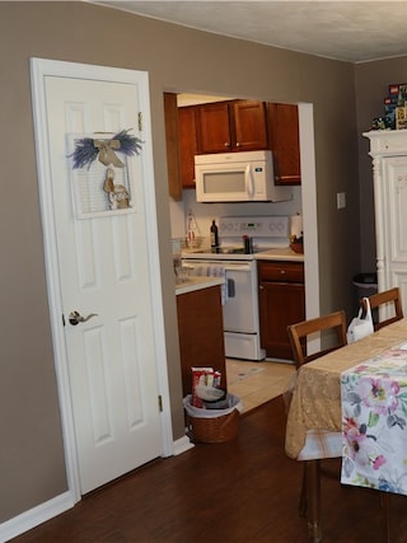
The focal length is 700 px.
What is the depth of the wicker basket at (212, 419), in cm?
420.3
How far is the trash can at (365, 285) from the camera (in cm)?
577.7
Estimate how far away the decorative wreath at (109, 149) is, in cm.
354.1
